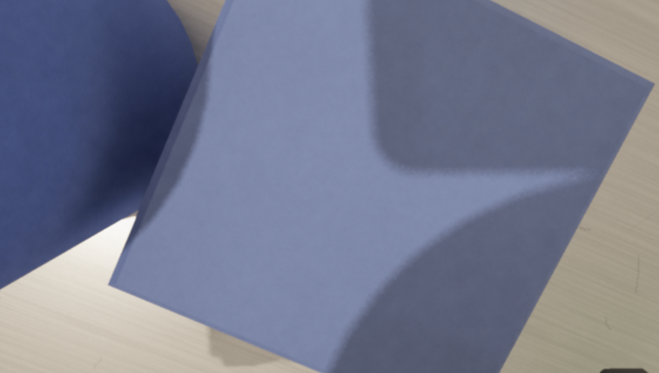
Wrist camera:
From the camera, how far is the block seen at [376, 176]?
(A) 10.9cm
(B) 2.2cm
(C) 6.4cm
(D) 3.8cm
C
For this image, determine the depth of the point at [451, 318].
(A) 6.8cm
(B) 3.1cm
A
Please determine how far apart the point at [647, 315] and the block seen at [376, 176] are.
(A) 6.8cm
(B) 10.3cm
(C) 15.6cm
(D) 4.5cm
B
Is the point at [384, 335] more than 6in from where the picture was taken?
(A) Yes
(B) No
B
